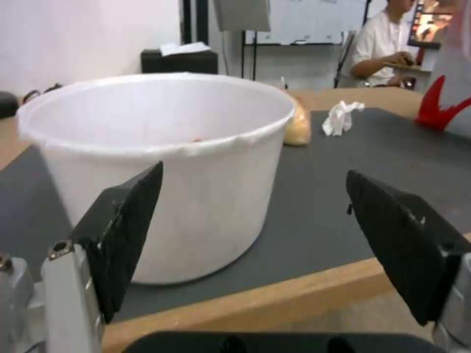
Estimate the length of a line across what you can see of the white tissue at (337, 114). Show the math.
Physical span ≈ 5.0 cm
Edges: (330, 109), (351, 123)
Span in the image = √((351 − 330)² + (123 − 109)²) = 25 px
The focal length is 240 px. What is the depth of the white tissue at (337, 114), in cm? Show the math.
Distance from the camera = focal length × physical span / span in the image = 240 × 5.0 / 25 = 48.0 cm
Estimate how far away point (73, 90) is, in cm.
25.1
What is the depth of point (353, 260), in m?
0.222
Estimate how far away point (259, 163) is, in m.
0.186
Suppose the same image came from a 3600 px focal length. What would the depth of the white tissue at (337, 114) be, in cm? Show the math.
Distance from the camera = focal length × physical span / span in the image = 3600 × 5.0 / 25 = 720.0 cm
